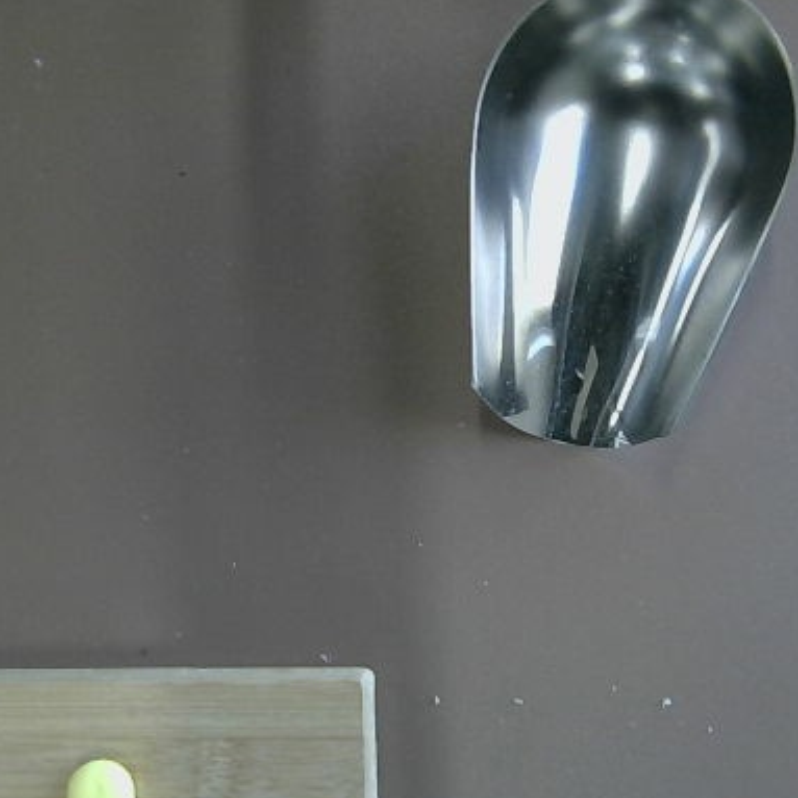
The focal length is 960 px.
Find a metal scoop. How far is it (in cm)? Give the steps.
Location: (636, 113)
Opposite edges: (471, 189), (769, 221)
Apparent size = sqrt((769 - 471)**2 + (221 - 189)**2) = 300 px
Physical size ~ 9.3 cm
Distance = focal length * physical size / apparent size = 960 * 9.3 / 300 = 29.8 cm
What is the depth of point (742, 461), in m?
0.333
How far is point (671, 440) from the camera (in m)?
0.334
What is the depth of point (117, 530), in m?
0.346
